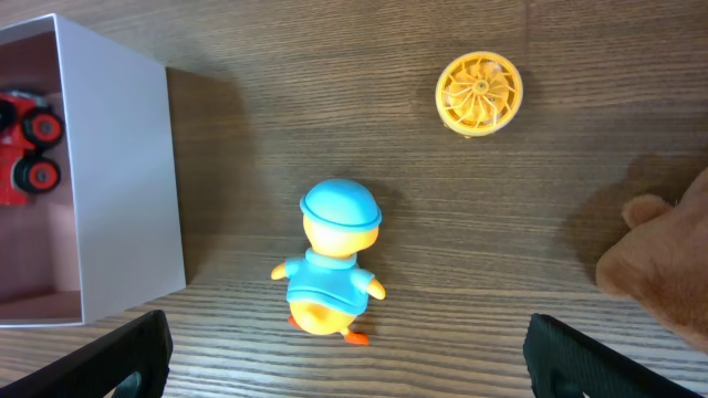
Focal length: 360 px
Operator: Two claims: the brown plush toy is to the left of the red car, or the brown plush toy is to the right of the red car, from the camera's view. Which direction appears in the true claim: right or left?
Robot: Right.
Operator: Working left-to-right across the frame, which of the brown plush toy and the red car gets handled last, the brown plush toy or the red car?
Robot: The brown plush toy.
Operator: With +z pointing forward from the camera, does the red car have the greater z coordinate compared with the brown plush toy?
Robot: Yes.
